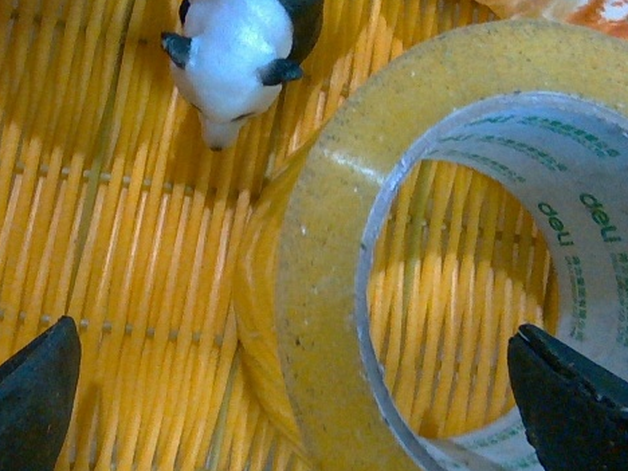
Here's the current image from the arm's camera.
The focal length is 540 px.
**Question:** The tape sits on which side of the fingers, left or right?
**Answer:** Right.

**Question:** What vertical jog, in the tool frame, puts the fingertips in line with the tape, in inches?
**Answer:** Up 1.5 in.

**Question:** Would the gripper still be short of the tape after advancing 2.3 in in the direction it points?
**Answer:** No.

